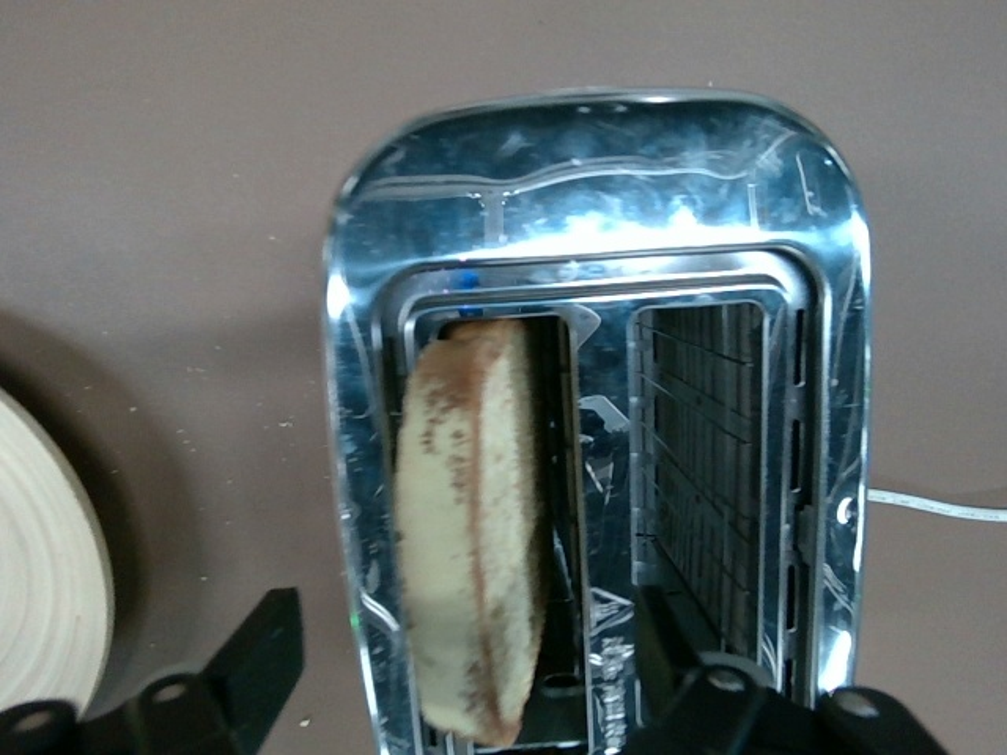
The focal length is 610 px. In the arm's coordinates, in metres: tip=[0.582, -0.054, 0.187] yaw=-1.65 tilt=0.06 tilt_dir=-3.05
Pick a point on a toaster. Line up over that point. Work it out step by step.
Toaster: pixel (677, 235)
Spot straight below the gripper: (467, 601)
Gap right in the picture ≈ 0.056 m
Gap up in the picture ≈ 0.097 m
Picture right, in the arm's axes = (cos(yaw), sin(yaw)) = (cos(-1.65), sin(-1.65)) = (-0.079, -0.997)
Picture up, in the arm's axes = (-sin(yaw), cos(yaw)) = (0.997, -0.079)
Move = gap right × picture right + gap up × picture up = 0.056 × (-0.079, -0.997) + 0.097 × (0.997, -0.079) = (0.092, -0.063) m
New position = tip + move = (0.582, -0.054) + (0.092, -0.063) = (0.674, -0.117) m
Distance to move = √(0.092² + (-0.063)²) = 0.112 m
Lined up to begin with (within 0.02 m)? 0.112 ≥ 0.02, so no
